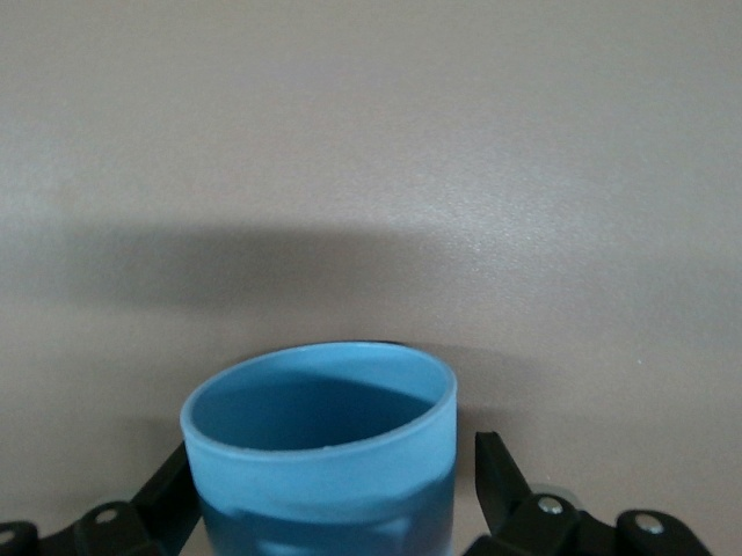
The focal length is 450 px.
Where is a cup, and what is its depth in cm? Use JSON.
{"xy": [292, 469], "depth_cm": 10.3}
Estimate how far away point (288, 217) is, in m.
0.166
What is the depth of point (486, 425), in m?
0.172
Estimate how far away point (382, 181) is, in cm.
16.5
